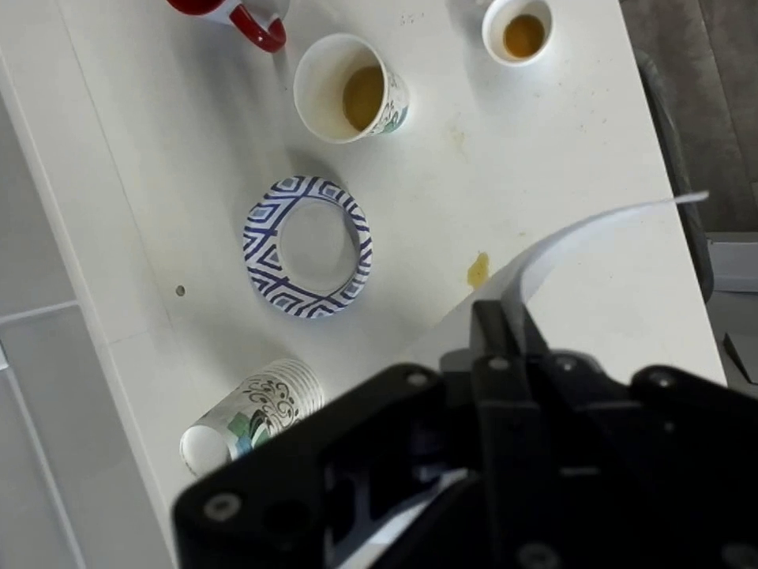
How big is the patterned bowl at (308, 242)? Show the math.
True size ≈ 14.9 cm
Edges: (288, 179), (327, 315)
Apparent size = sqrt((327 - 288)^2 + (315 - 179)^2) = 141 px
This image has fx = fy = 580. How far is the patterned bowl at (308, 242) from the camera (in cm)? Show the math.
Depth = focal length * true size / apparent size = 580 * 14.9 / 141 = 61.3 cm
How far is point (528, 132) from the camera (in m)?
0.550
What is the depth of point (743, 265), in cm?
119.7
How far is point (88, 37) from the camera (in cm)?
69.1
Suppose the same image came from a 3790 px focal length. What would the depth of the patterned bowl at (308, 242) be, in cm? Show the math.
Depth = focal length * true size / apparent size = 3790 * 14.9 / 141 = 400.5 cm
